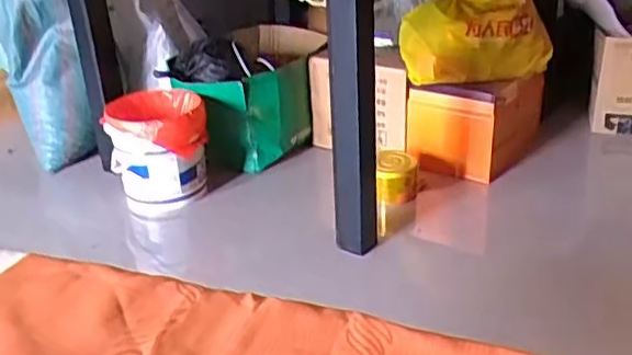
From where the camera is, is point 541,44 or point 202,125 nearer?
point 202,125

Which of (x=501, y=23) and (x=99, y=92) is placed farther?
(x=99, y=92)

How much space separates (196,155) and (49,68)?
0.54 metres

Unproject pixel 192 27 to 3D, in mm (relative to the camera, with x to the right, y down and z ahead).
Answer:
(-436, -529, 2372)

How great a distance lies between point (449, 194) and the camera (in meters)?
1.80

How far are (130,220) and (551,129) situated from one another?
1.46 m

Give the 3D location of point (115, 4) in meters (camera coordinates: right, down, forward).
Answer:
(-0.579, -0.500, 1.942)

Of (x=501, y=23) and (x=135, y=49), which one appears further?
(x=135, y=49)

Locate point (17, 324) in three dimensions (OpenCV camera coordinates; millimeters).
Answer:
(-263, 130, 591)

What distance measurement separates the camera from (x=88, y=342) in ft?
1.86

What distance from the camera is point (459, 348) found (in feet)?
1.74

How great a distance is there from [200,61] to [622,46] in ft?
4.46

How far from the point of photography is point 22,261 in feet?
2.20

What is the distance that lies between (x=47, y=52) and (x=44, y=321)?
151.9 cm

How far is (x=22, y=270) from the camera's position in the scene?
65.8 cm

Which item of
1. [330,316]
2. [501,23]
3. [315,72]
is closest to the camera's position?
[330,316]

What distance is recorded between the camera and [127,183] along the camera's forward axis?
5.752ft

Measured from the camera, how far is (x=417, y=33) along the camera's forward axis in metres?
1.78

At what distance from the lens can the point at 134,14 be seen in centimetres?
199.8

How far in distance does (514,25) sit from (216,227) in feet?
3.20

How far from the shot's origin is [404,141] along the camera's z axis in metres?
1.97

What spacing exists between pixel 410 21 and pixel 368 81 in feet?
1.84

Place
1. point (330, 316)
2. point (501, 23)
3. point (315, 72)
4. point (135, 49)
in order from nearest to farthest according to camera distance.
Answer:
point (330, 316) → point (501, 23) → point (315, 72) → point (135, 49)
